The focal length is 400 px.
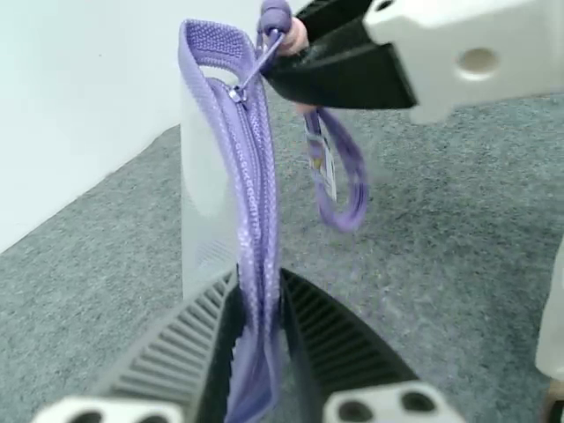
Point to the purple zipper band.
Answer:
[253,176]

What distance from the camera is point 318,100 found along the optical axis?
0.481 ft

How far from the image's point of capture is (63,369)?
1.023 feet

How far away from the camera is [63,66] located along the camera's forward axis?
46.2 cm

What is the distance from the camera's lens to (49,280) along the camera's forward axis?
15.60 inches

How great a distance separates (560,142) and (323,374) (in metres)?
0.378

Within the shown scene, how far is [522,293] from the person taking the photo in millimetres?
265

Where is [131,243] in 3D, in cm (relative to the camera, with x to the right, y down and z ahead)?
(-15.1, 3.2, 40.6)

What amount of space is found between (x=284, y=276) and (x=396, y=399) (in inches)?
2.42

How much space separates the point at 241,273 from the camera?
0.126 meters

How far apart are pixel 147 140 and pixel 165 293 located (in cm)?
29.9

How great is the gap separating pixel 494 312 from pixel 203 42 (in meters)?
0.239

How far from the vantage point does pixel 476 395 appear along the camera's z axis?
228 millimetres

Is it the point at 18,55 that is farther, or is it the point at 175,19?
the point at 175,19

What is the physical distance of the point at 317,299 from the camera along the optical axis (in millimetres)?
116

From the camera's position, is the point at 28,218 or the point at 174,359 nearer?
the point at 174,359

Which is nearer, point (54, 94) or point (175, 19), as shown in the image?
point (54, 94)

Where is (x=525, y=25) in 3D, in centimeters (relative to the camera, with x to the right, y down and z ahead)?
(5.2, -4.0, 8.5)
